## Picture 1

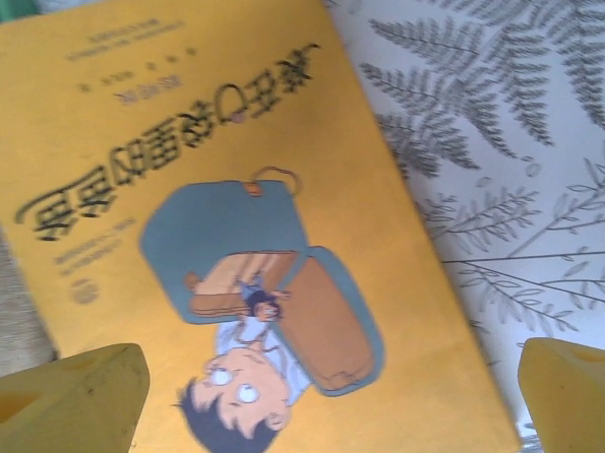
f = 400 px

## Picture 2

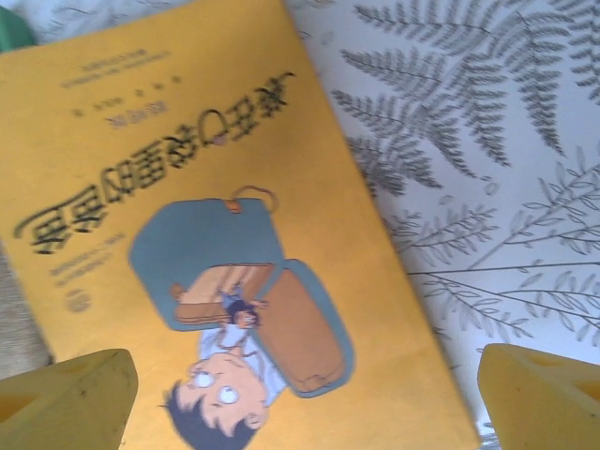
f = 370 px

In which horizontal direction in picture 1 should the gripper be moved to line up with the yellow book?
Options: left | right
left
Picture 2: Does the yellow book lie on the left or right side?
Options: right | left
left
